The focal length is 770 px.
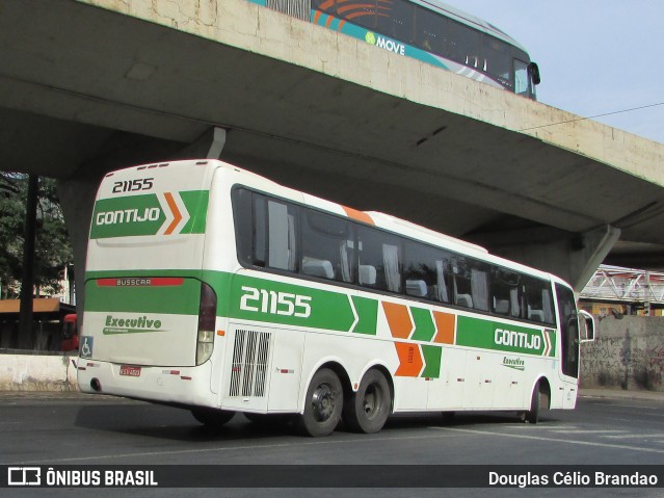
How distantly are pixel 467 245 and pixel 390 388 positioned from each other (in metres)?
3.33

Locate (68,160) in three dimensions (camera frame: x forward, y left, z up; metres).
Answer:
(22.72, 7.77, 2.60)

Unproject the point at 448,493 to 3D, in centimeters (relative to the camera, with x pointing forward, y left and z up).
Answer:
(656, -99, -208)

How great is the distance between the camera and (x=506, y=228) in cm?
3284

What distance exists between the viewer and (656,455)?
32.9 feet

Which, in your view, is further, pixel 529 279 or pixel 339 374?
pixel 529 279

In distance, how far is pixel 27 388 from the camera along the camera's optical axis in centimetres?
1738

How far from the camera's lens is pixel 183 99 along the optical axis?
17.2 metres

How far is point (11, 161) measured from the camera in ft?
73.1

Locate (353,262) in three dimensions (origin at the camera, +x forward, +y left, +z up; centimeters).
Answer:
(1072, -30, -19)

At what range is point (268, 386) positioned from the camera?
30.1ft

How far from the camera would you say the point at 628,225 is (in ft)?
98.2

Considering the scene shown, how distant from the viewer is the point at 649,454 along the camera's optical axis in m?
10.1

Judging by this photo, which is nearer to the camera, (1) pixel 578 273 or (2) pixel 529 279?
(2) pixel 529 279

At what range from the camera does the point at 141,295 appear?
906 centimetres

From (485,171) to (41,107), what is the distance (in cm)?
1284

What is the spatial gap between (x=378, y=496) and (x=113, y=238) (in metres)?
4.94

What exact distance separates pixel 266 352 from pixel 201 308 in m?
1.10

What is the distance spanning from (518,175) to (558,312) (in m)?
8.49

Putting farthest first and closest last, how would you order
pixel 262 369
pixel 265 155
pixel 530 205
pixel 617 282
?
pixel 617 282
pixel 530 205
pixel 265 155
pixel 262 369

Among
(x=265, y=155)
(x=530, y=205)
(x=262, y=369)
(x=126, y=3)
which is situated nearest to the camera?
(x=262, y=369)

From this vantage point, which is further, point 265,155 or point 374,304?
point 265,155

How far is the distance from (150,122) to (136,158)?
3.74 meters
